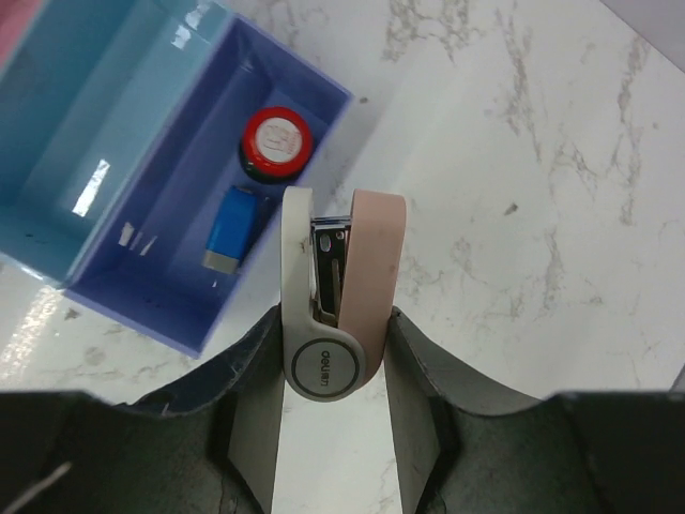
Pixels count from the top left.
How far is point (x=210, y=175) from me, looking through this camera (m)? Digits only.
0.283
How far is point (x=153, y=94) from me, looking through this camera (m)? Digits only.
0.272
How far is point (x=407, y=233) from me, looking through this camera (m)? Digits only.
0.315
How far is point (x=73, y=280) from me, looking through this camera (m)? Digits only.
0.207
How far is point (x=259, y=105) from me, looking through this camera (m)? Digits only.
0.286
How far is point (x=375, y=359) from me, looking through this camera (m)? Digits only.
0.133
